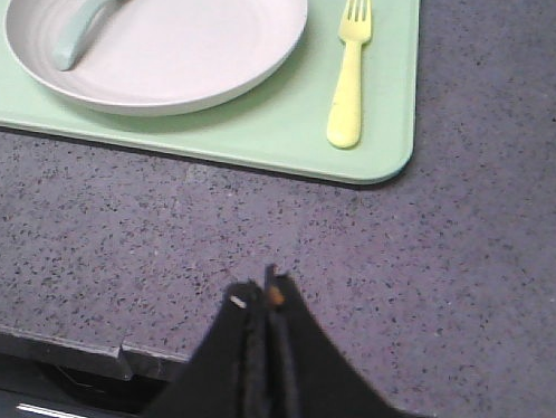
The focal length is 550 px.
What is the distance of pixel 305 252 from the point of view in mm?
322

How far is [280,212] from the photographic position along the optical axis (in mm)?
337

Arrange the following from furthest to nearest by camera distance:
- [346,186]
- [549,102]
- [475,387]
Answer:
[549,102] → [346,186] → [475,387]

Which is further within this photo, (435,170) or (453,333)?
(435,170)

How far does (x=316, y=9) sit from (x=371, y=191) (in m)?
0.189

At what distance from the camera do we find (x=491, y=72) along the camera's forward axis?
16.44 inches

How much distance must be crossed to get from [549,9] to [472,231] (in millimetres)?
249

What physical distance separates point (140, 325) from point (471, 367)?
0.557 ft

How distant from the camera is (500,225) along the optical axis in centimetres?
33.8

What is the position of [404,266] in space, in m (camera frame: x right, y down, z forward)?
(0.072, 0.032, 0.319)

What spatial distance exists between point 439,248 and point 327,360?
0.258 m

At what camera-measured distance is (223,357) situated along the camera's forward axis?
8.4cm

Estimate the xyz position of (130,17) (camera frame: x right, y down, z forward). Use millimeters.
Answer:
(-120, -155, 433)

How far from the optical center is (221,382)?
78mm

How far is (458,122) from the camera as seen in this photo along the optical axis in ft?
1.268

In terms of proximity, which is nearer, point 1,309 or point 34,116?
point 1,309

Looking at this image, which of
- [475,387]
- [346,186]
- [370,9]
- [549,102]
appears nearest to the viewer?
[475,387]

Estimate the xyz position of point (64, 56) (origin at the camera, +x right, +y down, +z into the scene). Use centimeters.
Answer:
(-15.6, -11.1, 38.9)

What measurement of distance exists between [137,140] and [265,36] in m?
0.145

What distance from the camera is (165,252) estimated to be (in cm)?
31.8

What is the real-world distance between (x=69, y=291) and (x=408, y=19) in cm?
33.2

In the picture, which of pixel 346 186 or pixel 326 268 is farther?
pixel 346 186

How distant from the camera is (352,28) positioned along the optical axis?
1.421 ft
